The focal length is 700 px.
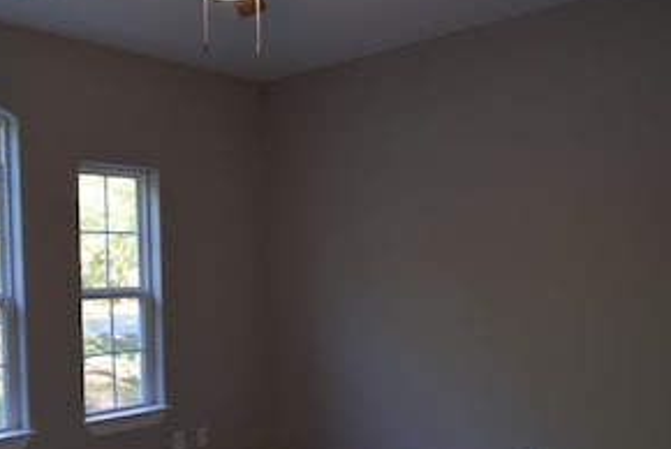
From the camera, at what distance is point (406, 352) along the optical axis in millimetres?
4412

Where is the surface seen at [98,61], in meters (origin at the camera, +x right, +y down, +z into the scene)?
(-1.38, -0.94, 4.02)

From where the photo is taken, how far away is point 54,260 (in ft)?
12.1

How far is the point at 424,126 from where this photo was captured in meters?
4.44

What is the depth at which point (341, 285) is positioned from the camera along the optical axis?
186 inches

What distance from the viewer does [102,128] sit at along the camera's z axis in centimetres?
402

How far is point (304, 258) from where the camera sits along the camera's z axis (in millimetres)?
4910

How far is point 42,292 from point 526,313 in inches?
104

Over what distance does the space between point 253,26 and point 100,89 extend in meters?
0.94

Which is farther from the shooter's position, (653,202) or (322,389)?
(322,389)

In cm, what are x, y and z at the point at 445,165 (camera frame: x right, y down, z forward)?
(60, -32, 436)

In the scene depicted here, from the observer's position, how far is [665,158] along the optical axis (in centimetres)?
374

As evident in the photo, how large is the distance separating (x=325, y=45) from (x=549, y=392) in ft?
7.61

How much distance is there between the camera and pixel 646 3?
3.82m

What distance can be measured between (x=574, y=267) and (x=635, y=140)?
2.17 feet

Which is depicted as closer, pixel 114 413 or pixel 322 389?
pixel 114 413

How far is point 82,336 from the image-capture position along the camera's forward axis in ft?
12.6

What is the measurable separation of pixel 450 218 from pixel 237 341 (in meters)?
1.64

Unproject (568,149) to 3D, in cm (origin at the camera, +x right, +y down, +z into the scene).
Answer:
(114, -36, 399)

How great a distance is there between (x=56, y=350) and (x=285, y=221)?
6.32ft
